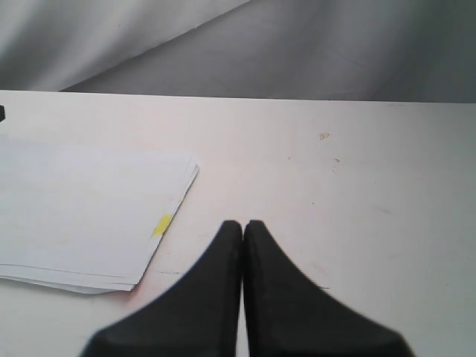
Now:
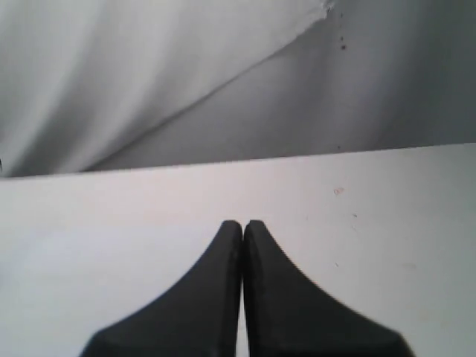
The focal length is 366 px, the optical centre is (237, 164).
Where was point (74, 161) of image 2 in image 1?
[51, 81]
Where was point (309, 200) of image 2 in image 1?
[295, 143]
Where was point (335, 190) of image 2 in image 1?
[323, 136]
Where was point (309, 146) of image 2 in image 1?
[300, 92]
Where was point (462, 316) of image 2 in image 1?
[432, 265]
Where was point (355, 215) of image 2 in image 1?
[339, 162]
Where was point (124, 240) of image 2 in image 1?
[101, 165]
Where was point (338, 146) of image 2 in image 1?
[329, 96]
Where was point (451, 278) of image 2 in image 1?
[426, 229]
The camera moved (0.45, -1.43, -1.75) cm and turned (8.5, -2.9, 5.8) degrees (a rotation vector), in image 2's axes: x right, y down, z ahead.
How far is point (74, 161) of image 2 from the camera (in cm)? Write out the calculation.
Match in image 1: (51, 81)
Lens distortion: small
With the camera's turn undone = (51, 81) rotated by (-8.5, 2.9, -5.8) degrees = (72, 155)
Parallax in y = 155 - 161 = -6 px, too small to triangulate
Depth by eye ~ 102.8 cm
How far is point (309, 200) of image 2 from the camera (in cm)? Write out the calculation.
Match in image 1: (295, 143)
Lens distortion: small
With the camera's turn undone = (295, 143) rotated by (-8.5, 2.9, -5.8) degrees = (315, 191)
Parallax in y = 191 - 200 = -9 px, too small to triangulate
Depth by eye ~ 54.1 cm
